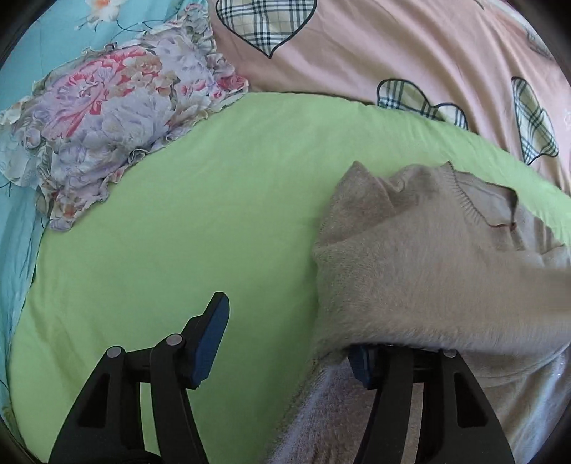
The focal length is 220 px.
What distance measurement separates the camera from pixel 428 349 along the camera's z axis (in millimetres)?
64

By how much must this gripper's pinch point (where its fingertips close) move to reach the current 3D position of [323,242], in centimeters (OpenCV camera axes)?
(3.0, -3.3, 2.4)

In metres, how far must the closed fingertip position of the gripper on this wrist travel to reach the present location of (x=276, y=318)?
0.02

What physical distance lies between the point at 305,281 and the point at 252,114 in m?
0.29

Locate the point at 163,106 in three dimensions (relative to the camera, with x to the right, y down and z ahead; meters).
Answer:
(-0.193, -0.217, 0.275)

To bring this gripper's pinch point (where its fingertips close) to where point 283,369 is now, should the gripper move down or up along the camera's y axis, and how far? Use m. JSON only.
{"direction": "down", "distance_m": 0.042}

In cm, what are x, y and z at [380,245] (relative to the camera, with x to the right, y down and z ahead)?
(5.8, 0.3, 12.1)

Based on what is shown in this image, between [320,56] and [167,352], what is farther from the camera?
[320,56]

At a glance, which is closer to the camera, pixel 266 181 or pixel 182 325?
pixel 182 325

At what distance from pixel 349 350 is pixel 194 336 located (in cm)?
6.6

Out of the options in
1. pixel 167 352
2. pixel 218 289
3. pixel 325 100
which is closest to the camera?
pixel 167 352

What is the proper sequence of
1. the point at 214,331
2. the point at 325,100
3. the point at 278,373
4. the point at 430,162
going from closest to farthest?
the point at 214,331
the point at 278,373
the point at 430,162
the point at 325,100

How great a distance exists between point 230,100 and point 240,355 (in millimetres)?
432

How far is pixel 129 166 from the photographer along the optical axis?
0.27m

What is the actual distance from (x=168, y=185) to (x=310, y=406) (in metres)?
0.26

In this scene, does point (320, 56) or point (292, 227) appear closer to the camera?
point (292, 227)

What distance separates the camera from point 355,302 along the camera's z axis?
9.6 cm

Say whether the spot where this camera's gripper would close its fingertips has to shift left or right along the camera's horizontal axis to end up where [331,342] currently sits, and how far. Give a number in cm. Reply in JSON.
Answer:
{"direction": "right", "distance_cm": 2.2}

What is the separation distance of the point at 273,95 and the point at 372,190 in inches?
12.34

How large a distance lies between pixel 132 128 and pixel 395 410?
0.39 metres

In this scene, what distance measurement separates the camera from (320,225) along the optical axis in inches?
7.09

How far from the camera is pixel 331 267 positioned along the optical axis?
0.13 metres

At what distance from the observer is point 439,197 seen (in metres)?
0.17

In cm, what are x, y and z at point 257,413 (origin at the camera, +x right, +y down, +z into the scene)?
(-1.4, 9.9, 9.7)

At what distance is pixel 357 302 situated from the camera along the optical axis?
3.77 inches

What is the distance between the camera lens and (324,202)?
19.5 cm

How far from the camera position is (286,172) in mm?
222
